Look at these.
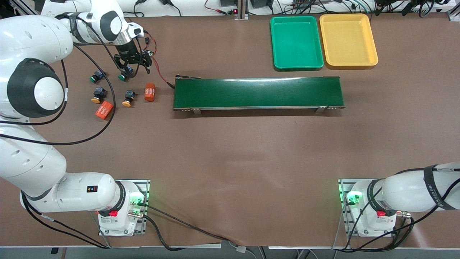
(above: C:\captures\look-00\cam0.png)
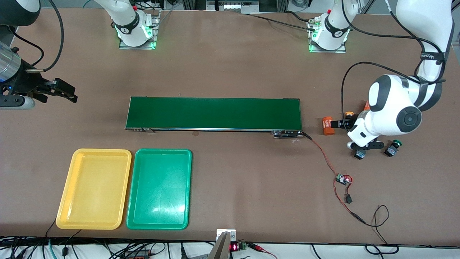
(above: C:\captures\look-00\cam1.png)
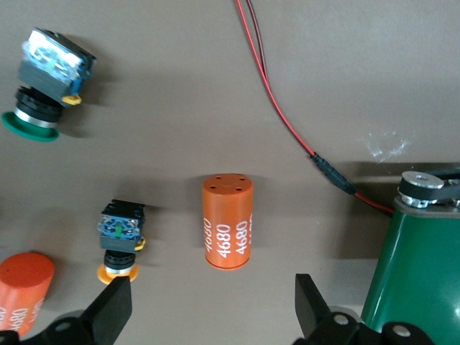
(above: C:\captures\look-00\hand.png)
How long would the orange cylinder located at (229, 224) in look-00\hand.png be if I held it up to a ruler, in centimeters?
8.8 cm.
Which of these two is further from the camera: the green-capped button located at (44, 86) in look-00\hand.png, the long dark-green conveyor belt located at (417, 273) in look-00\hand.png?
The long dark-green conveyor belt.
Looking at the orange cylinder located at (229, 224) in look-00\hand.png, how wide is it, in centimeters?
4.3 cm.
